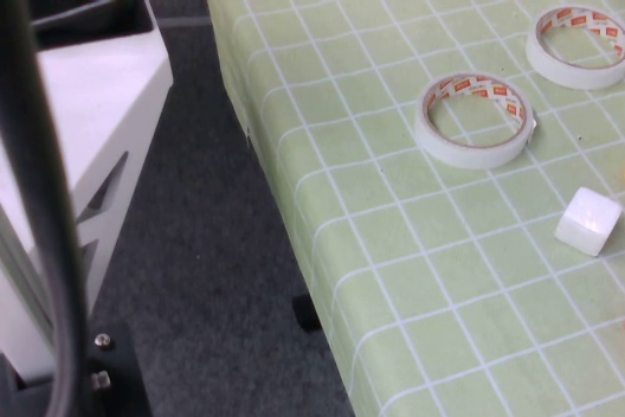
**Would you mind estimating how wide the white cube is?**
approximately 33 mm

